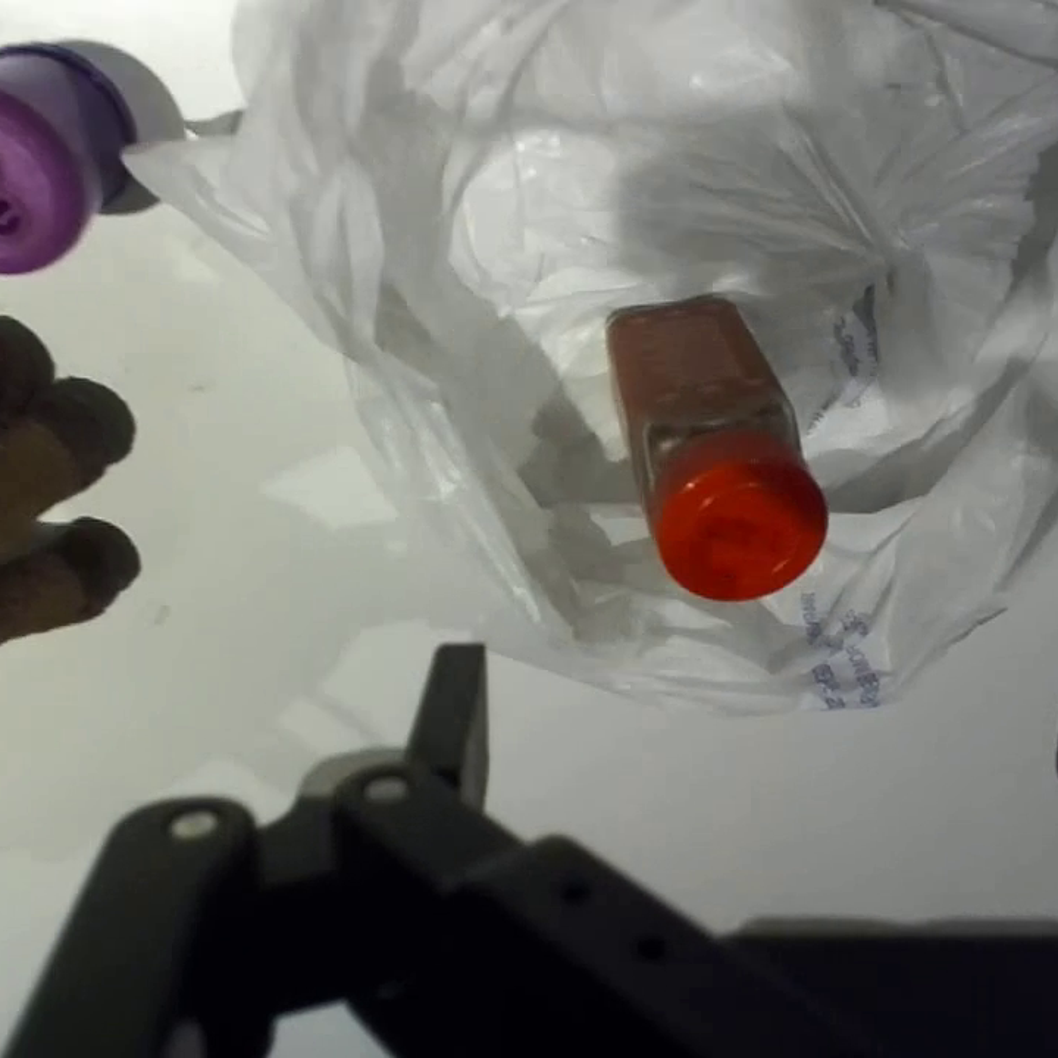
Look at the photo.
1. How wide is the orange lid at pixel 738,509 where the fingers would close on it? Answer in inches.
1.6 in
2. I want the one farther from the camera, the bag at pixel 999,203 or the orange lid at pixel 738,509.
the bag
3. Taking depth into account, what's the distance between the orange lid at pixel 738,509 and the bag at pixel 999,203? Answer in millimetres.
147 mm
